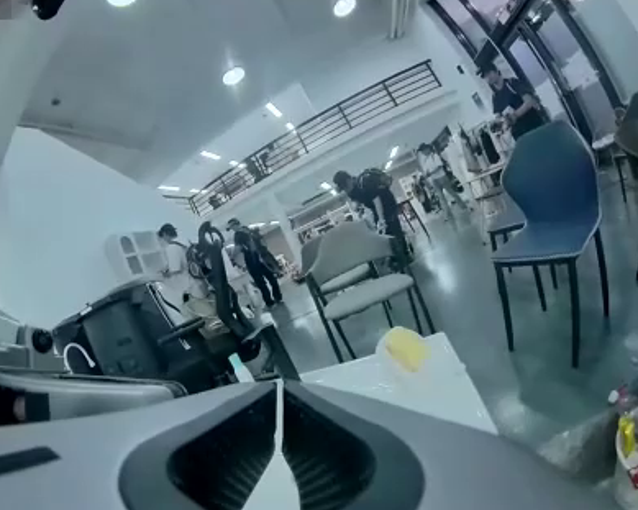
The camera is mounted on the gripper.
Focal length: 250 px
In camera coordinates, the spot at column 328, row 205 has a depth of 612.6 centimeters.
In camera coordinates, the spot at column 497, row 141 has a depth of 408.8 centimeters.
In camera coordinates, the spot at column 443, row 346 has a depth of 45.7 centimeters.
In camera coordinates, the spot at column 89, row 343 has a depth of 130.2 centimeters.
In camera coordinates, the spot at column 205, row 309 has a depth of 179.6 centimeters.
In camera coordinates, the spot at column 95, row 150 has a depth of 426.1 centimeters.
